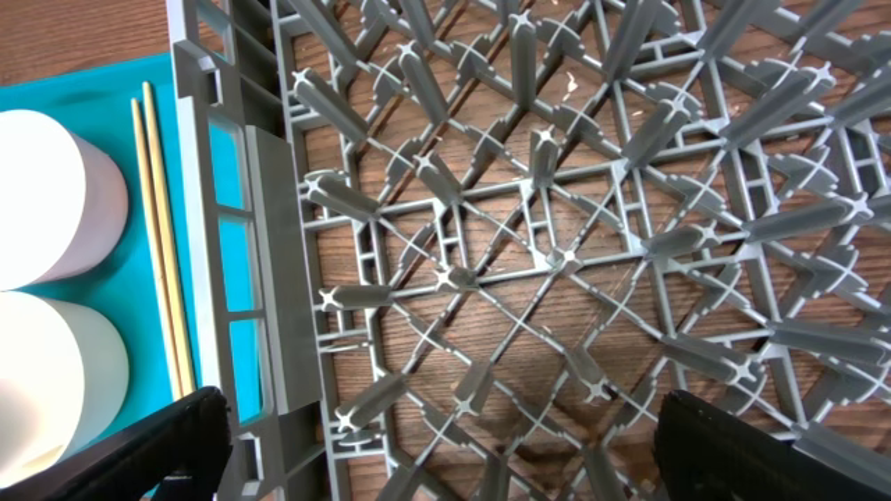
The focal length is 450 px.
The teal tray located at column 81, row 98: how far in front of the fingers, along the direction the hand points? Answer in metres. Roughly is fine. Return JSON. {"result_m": 0.29}
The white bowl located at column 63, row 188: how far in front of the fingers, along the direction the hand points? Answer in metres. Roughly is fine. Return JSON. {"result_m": 0.23}
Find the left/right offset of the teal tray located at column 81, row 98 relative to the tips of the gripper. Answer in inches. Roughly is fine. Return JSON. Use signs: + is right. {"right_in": -11}
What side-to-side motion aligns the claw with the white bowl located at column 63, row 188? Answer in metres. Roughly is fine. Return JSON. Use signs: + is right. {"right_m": -0.27}
